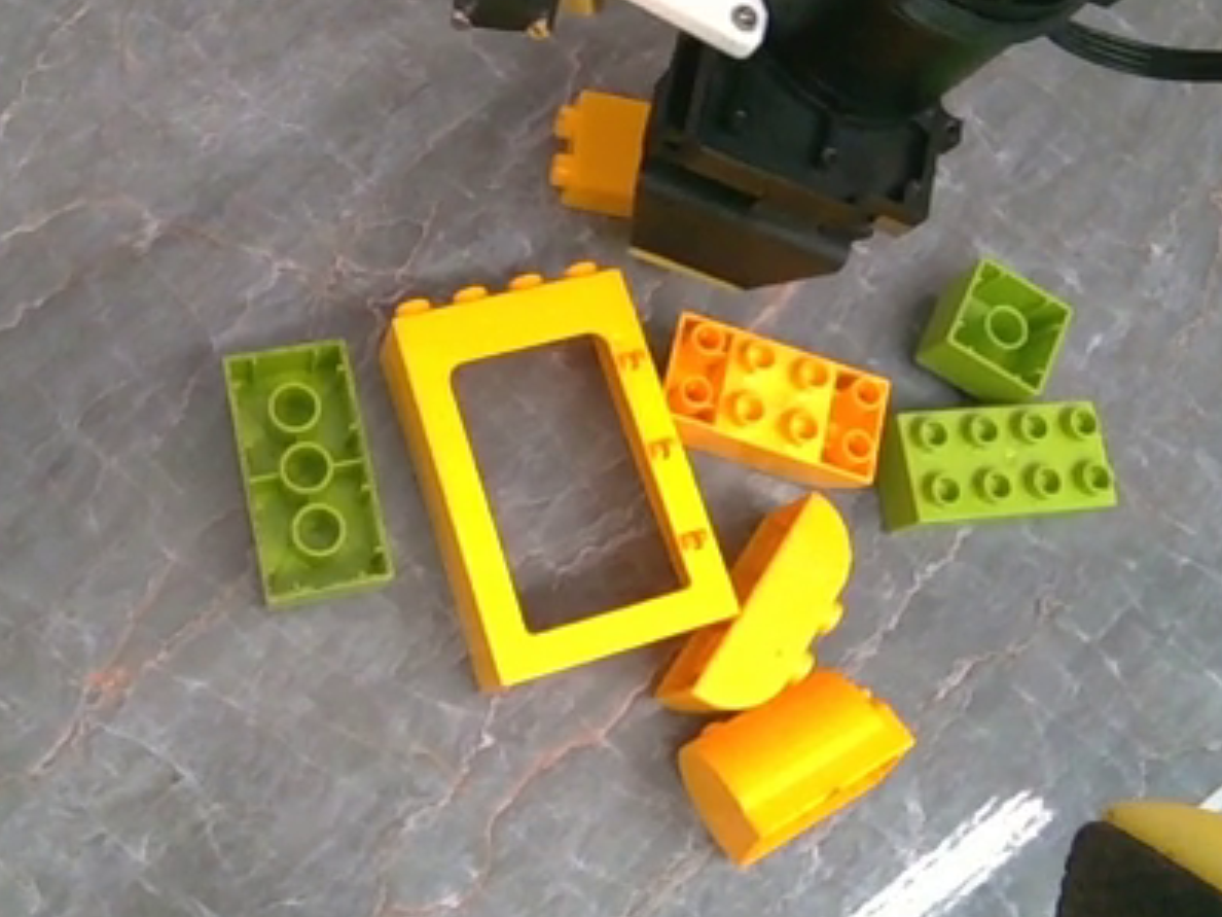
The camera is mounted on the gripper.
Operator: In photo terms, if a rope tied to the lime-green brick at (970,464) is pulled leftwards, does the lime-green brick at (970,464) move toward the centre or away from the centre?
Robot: Toward the centre.
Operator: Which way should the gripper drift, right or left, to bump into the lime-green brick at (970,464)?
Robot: Right.
